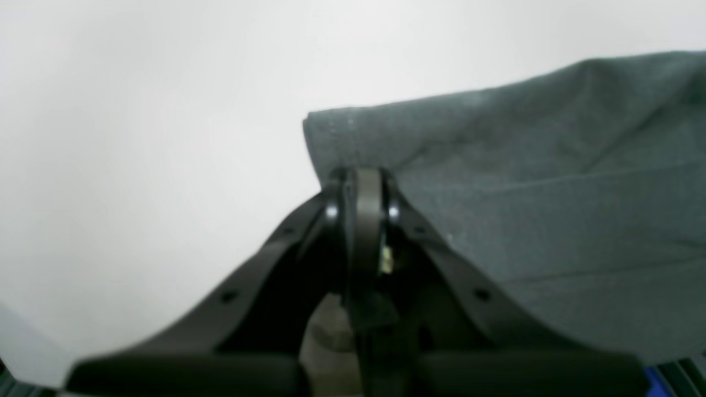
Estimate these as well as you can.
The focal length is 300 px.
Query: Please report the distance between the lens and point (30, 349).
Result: About 18.9 cm
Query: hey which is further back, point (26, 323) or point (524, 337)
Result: Point (26, 323)
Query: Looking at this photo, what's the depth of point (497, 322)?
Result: About 5.8 cm
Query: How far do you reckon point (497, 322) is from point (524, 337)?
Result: About 0.5 cm
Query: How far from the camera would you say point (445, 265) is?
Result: About 7.4 cm
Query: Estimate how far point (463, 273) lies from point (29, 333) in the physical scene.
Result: About 26.5 cm
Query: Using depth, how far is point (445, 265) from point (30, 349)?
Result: About 27.3 cm
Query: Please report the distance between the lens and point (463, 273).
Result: About 7.2 cm
